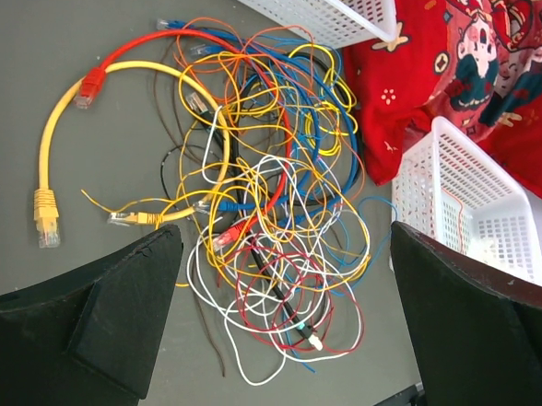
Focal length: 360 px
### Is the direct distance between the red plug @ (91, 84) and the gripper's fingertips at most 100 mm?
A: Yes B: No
B

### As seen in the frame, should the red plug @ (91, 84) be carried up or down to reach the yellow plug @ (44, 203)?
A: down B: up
A

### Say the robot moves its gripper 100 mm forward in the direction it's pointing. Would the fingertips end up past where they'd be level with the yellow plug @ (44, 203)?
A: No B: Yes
B

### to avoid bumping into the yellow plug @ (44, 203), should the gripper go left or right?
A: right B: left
A

